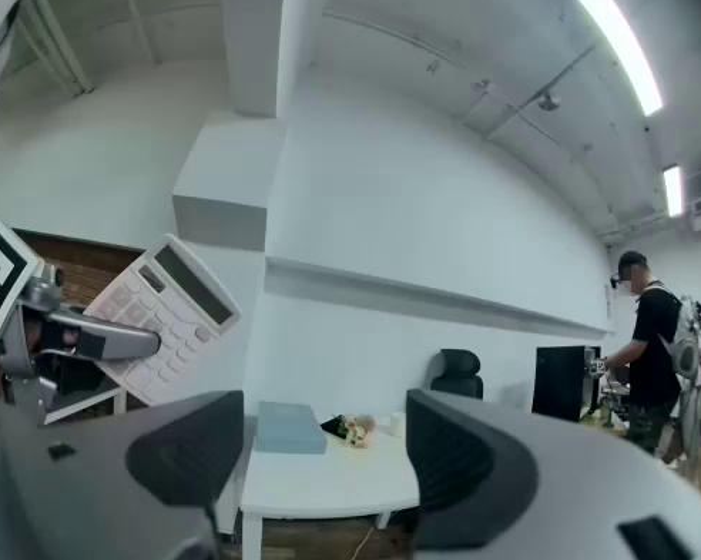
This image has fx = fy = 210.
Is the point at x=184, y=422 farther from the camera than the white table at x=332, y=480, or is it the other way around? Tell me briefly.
The white table at x=332, y=480 sits farther back.
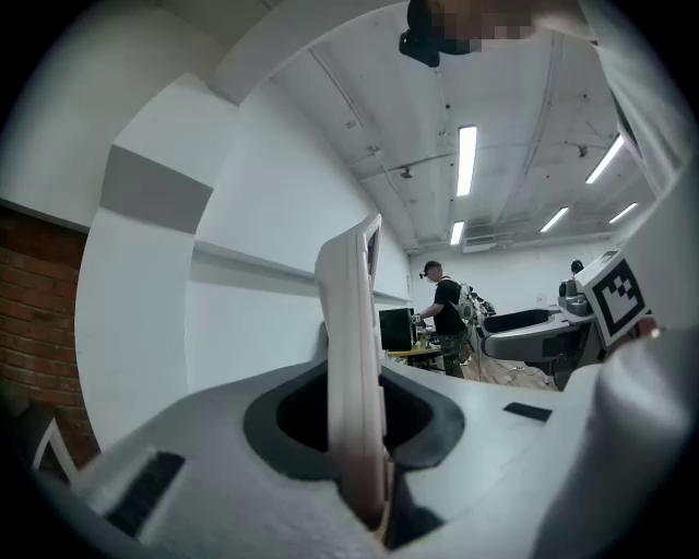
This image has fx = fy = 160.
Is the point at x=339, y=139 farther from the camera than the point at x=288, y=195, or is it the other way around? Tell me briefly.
The point at x=339, y=139 sits farther back.
